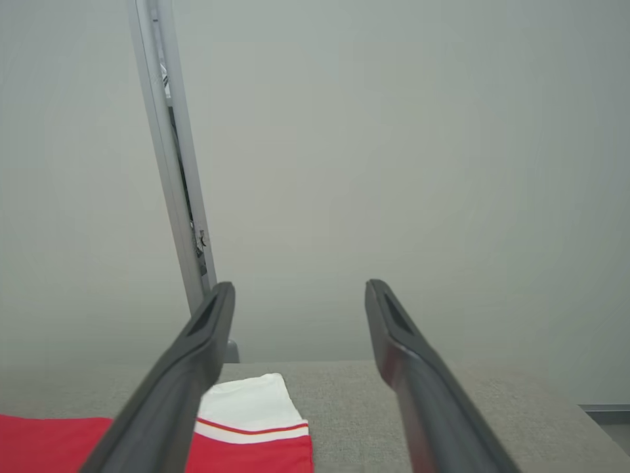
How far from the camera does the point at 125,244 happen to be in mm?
658

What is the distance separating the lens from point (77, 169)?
0.626 metres

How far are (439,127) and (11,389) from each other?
2.474 feet

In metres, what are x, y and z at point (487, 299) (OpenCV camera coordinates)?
(0.330, 0.122, 0.631)

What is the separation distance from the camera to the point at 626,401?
654 millimetres

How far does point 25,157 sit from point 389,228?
2.433 feet

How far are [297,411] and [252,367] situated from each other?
0.131m

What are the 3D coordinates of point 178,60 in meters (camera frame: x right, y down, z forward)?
(-0.240, -0.310, 0.577)

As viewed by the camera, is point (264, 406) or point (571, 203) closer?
point (264, 406)

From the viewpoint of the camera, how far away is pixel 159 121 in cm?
59.9

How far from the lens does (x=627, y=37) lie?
0.512 metres

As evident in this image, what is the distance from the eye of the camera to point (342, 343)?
0.685 meters

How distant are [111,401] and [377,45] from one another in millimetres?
639

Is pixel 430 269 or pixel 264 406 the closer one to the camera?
pixel 264 406

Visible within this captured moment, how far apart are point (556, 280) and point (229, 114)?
67.2 centimetres

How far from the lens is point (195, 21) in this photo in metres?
0.560

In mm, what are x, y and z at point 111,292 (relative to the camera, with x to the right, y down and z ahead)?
(-453, 124, 687)

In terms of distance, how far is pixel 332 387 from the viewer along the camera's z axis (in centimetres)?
38.1

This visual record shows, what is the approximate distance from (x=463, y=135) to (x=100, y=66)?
650 millimetres

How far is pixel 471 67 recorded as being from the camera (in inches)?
21.42

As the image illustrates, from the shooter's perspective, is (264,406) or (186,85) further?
(186,85)
